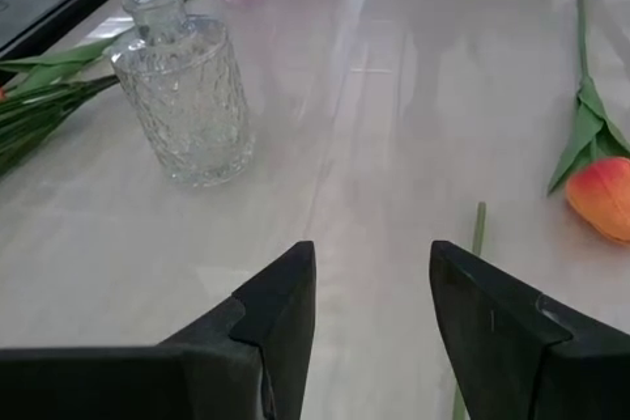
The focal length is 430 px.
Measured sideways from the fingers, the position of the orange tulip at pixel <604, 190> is 0.12 m to the right.
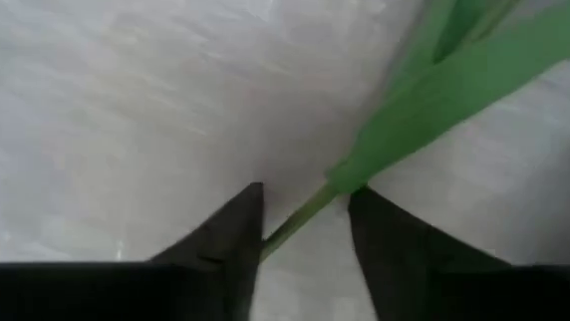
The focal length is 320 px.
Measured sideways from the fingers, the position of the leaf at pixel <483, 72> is 0.05 m to the right.
